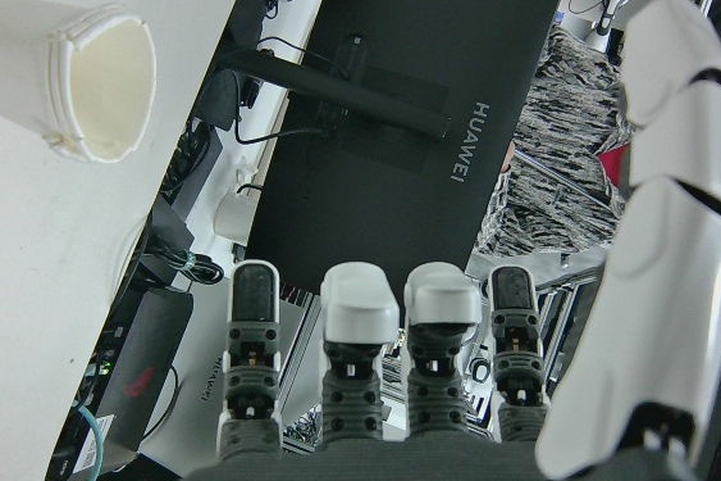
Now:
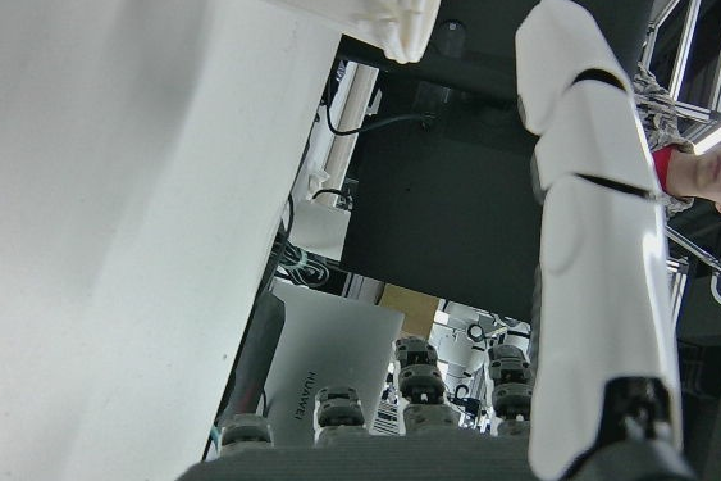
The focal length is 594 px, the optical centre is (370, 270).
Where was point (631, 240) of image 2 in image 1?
moved
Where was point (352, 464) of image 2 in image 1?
on the gripper
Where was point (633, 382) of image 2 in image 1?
on the gripper
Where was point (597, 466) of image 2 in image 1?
on the gripper
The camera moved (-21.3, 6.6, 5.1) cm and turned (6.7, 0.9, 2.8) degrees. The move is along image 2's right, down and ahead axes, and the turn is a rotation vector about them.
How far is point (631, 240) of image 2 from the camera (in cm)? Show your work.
Same point in image 1: it moved, so can't triangulate
Depth by eye ≈ 10.6 cm
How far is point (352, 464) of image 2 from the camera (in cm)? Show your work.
Same point in image 1: it moves with the camera, so can't triangulate
Depth by eye ≈ 11.1 cm
